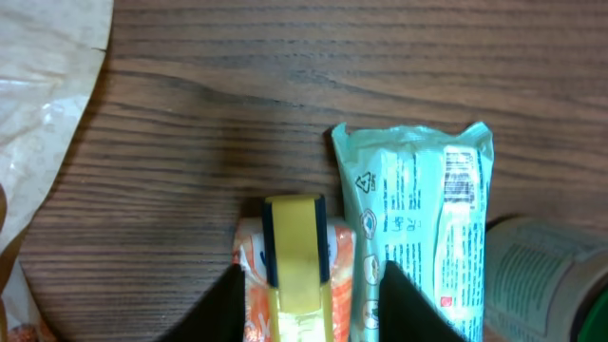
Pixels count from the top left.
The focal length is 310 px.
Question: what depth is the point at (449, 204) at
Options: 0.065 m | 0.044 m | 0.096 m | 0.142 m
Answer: 0.142 m

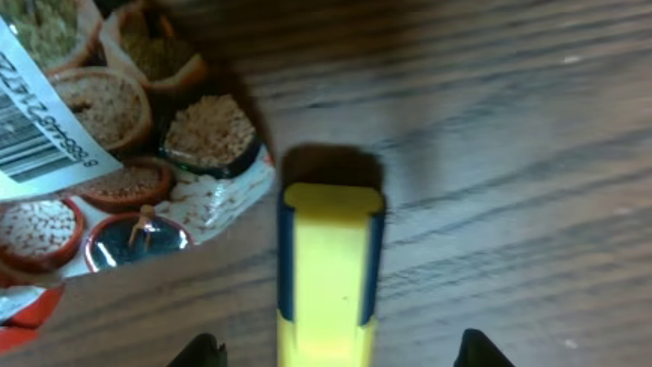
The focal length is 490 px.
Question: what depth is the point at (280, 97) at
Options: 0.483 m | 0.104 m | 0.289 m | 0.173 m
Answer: 0.104 m

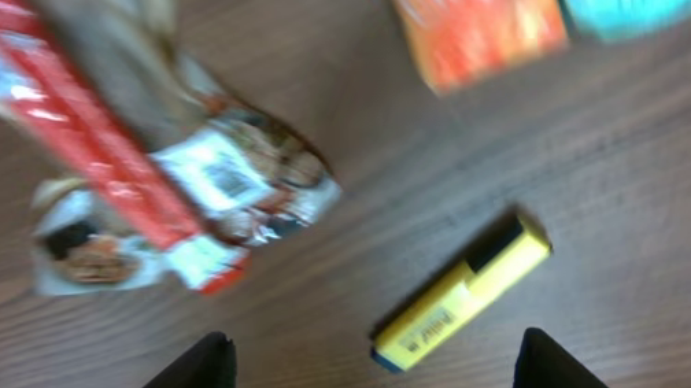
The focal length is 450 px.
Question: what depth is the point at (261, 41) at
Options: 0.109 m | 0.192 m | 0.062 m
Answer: 0.192 m

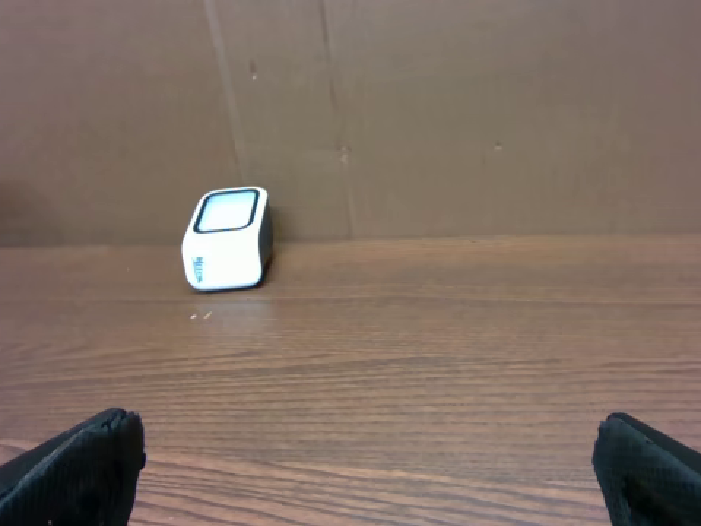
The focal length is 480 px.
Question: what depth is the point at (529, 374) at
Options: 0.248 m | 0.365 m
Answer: 0.365 m

